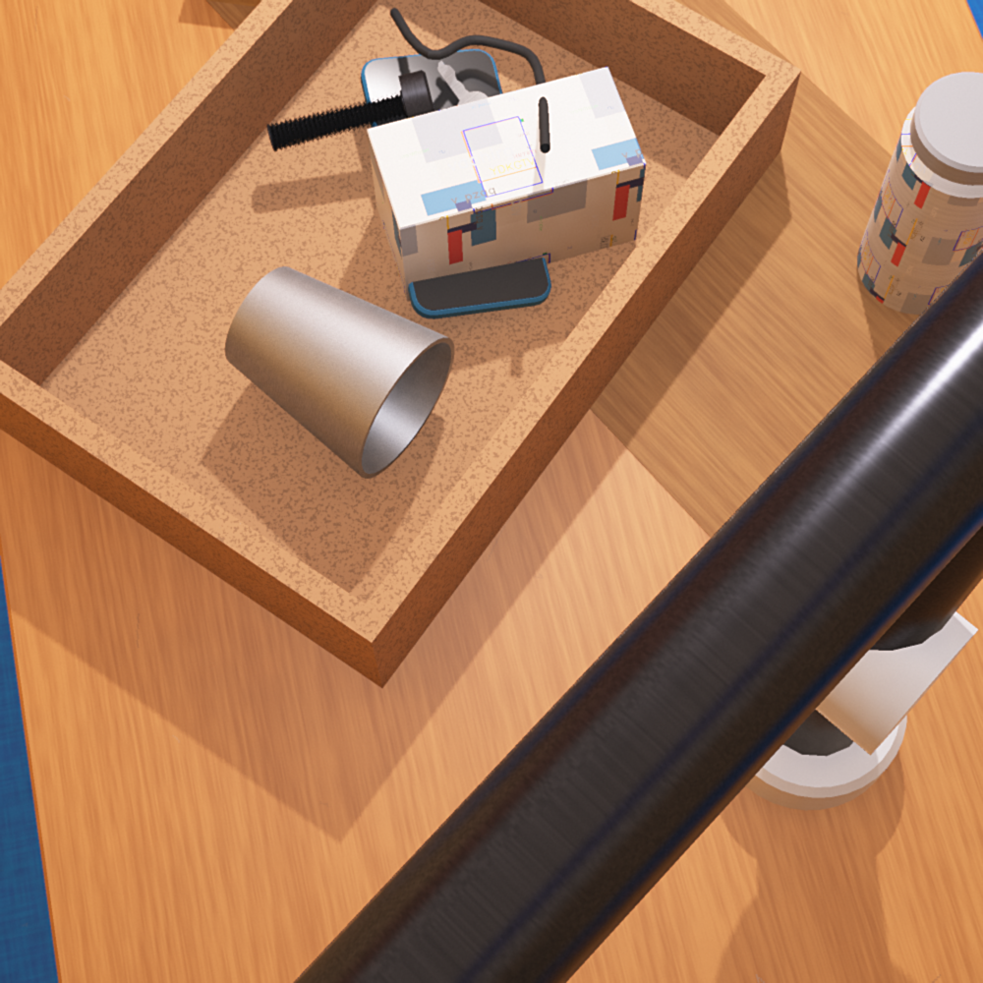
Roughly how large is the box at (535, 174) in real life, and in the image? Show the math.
Physical size ≈ 14.1 cm
Edge pixels: (380, 217), (639, 147)
Size in the image = √((639 − 380)² + (217 − 147)²) = 268 px
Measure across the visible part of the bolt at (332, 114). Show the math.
Physical size ≈ 9.0 cm
Edge pixels: (267, 131), (428, 90)
Size in the image = √((428 − 267)² + (131 − 90)²) = 166 px
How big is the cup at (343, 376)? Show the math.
Physical size ≈ 11.4 cm
Edge pixels: (232, 320), (426, 418)
Size in the image = √((426 − 232)² + (418 − 320)²) = 217 px
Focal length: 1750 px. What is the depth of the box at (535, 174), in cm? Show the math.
Distance from the camera = focal length × physical size / size in the image = 1750 × 14.1 / 268 = 92.1 cm
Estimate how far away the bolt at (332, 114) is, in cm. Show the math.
Distance from the camera = focal length × physical size / size in the image = 1750 × 9.0 / 166 = 94.9 cm
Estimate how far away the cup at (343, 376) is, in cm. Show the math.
Distance from the camera = focal length × physical size / size in the image = 1750 × 11.4 / 217 = 91.9 cm
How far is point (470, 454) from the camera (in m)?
0.913
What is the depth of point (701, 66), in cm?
94.3
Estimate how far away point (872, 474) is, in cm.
46.3
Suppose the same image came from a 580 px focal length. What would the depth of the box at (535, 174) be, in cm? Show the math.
Distance from the camera = focal length × physical size / size in the image = 580 × 14.1 / 268 = 30.5 cm
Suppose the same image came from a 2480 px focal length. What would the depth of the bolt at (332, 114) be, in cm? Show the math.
Distance from the camera = focal length × physical size / size in the image = 2480 × 9.0 / 166 = 134.5 cm
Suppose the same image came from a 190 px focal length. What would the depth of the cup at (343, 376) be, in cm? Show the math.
Distance from the camera = focal length × physical size / size in the image = 190 × 11.4 / 217 = 10.0 cm
